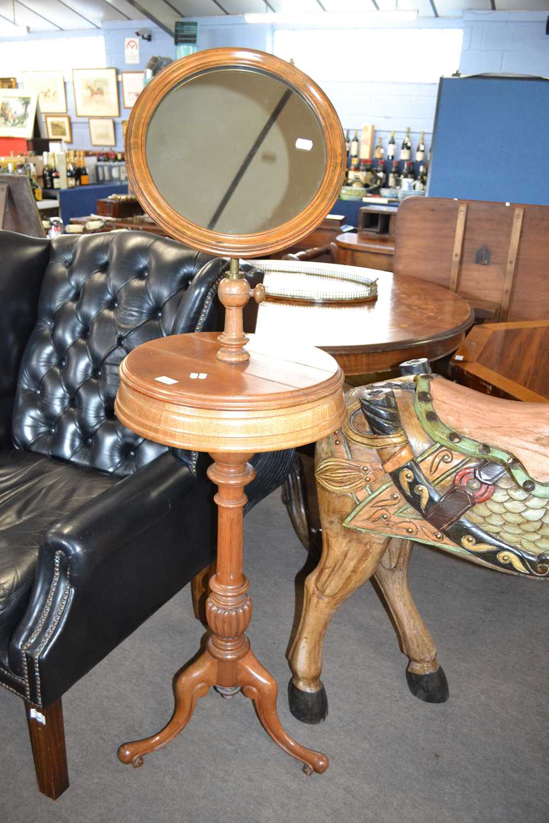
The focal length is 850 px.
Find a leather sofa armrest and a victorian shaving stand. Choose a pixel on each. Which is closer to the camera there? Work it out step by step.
Leather sofa armrest: pixel (112, 573), depth ~ 173.7 cm
Victorian shaving stand: pixel (219, 365), depth ~ 151.0 cm
Depths: 151.0 < 173.7
Answer: victorian shaving stand
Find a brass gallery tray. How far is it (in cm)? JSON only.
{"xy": [316, 281], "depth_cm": 274.4}
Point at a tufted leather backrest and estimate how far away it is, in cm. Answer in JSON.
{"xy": [100, 338], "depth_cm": 217.9}
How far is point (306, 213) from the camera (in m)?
1.503
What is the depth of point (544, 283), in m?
2.803
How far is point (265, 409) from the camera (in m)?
1.378
